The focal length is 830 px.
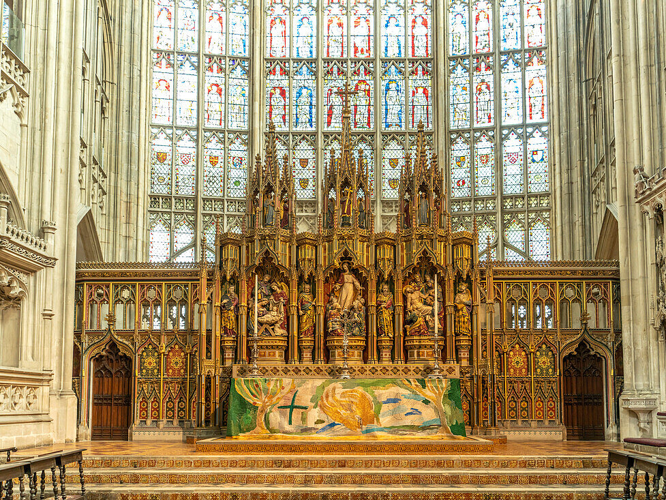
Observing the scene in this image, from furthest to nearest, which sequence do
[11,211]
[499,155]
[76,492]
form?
1. [499,155]
2. [11,211]
3. [76,492]

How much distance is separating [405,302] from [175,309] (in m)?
5.74

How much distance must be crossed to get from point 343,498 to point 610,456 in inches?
137

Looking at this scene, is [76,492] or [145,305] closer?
[76,492]

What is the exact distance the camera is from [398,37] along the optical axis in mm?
27763

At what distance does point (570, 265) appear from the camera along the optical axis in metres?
18.1

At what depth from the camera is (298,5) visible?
28.0 metres

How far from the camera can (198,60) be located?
2730 cm

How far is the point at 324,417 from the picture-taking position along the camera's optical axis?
1516cm

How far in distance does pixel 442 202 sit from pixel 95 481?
359 inches

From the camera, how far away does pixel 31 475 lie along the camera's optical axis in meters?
9.24

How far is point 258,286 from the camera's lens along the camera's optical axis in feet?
57.1

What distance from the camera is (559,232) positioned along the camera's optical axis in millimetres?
24977

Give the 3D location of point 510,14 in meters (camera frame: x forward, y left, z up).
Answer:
(27.07, -5.80, 7.66)

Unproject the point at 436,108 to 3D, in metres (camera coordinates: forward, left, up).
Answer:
(27.05, -3.37, 4.61)

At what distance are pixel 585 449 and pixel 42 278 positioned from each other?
1082 cm

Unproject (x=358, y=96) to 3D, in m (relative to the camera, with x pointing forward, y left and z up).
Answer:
(27.52, -0.83, 5.06)

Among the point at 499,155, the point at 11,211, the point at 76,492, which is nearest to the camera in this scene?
the point at 76,492

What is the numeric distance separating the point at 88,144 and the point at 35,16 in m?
4.24

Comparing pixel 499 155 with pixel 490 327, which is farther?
pixel 499 155

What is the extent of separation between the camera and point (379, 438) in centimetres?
1453

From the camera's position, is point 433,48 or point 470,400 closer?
point 470,400

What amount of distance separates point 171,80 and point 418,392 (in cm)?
1572
